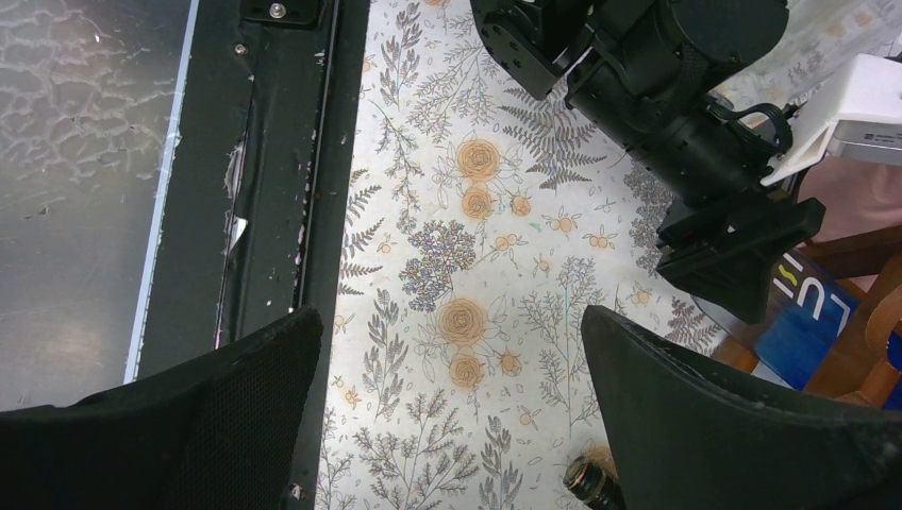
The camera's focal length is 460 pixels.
what sideways move puts the gripper in line with the bottle @ (x=593, y=486)?
A. right 10.4 cm
B. left 10.4 cm
-> A
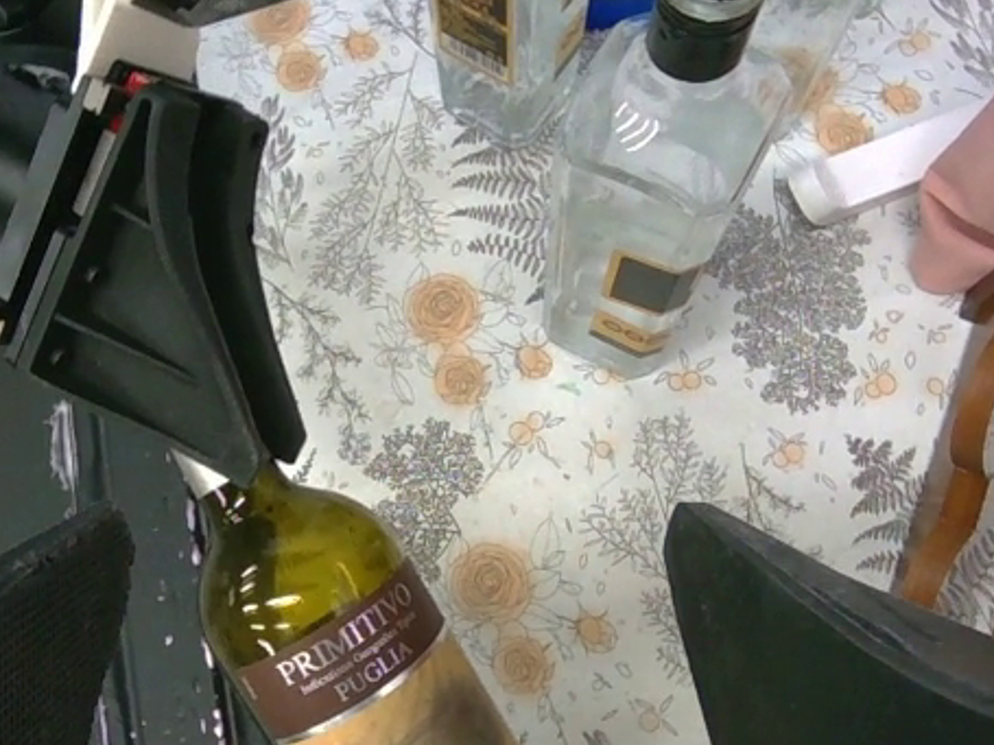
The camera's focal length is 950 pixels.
what sideways move puts the gripper in line with the wine bottle @ (x=341, y=658)?
-> Left 1.9 cm
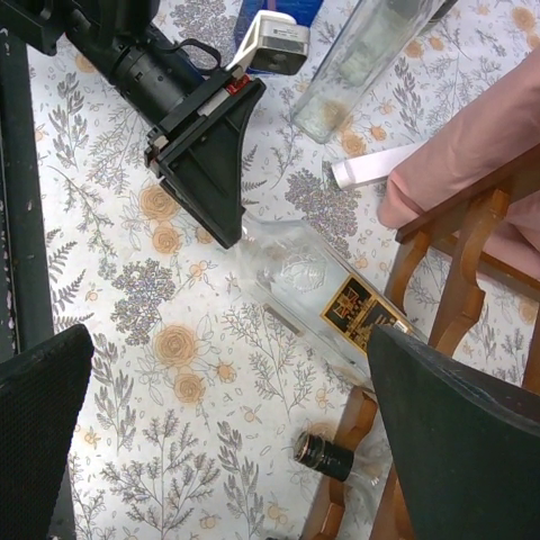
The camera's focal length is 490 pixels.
what sideways move puts the gripper in line with the bottle @ (x=377, y=45)?
A. right 12.5 cm
B. left 12.5 cm
-> A
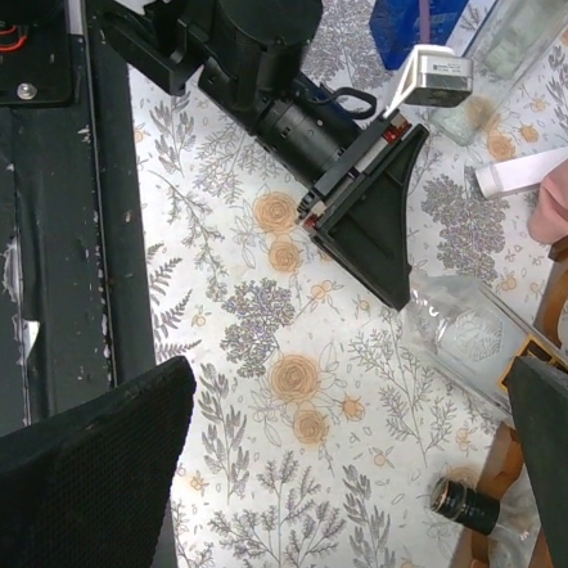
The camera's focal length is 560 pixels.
what sideways move puts the gripper in line with the bottle @ (x=522, y=17)?
A. right 12.5 cm
B. left 12.5 cm
-> A
